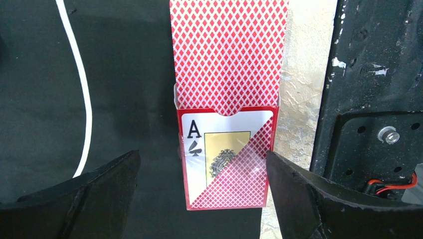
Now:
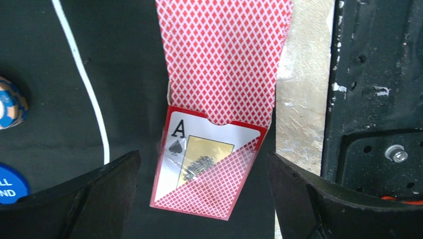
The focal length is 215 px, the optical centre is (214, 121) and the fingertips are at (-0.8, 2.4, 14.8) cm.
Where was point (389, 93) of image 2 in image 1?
[386, 73]
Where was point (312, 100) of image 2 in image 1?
[310, 75]
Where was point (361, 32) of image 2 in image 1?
[366, 4]
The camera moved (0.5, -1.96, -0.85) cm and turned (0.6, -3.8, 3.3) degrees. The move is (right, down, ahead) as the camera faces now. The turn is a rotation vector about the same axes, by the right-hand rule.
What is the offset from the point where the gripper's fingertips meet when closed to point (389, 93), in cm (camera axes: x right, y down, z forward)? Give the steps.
Same point in image 1: (386, 73)
Lens distortion: small
With the camera's turn undone = (386, 73) rotated by (-0.6, 3.8, -3.3) degrees = (407, 62)
Shift in y = 62 − 93 = -31 px
Pixels from centre = 62 − 121 = -59 px
Depth = (focal length × move down − pixels from centre × move ahead) ÷ shift = (215 × (-1.96) − (-59) × (-0.85)) ÷ (-31) = (-421.4 − 50.15) ÷ (-31) = -471.55 ÷ (-31) = 15.2 cm
Right of the camera = (x − centre x) × depth ÷ focal length = (389 − 214) × 15.2 ÷ 215 = 12.4 cm
Down from the camera = (y − centre y) × depth ÷ focal length = (93 − 121) × 15.2 ÷ 215 = -2.0 cm
From the fingertips = (right, down, depth) − fingertips = (12.4, -2.0, 15.2) − (-0.8, 2.4, 14.8) = (13.2, -4.4, 0.4) cm
Between the fingers? no
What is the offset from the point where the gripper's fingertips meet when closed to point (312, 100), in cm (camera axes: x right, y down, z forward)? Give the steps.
Same point in image 1: (310, 75)
Lens distortion: small
With the camera's turn undone = (310, 75) rotated by (-0.6, 3.8, -3.3) degrees = (325, 70)
Shift in y = 70 − 100 = -30 px
Pixels from centre = 70 − 121 = -51 px
Depth = (focal length × move down − pixels from centre × move ahead) ÷ shift = (215 × (-1.96) − (-51) × (-0.85)) ÷ (-30) = (-421.4 − 43.35) ÷ (-30) = -464.75 ÷ (-30) = 15.5 cm
Right of the camera = (x − centre x) × depth ÷ focal length = (312 − 214) × 15.5 ÷ 215 = 7.1 cm
Down from the camera = (y − centre y) × depth ÷ focal length = (100 − 121) × 15.5 ÷ 215 = -1.5 cm
From the fingertips = (right, down, depth) − fingertips = (7.1, -1.5, 15.5) − (-0.8, 2.4, 14.8) = (7.9, -3.9, 0.7) cm
Between the fingers? no
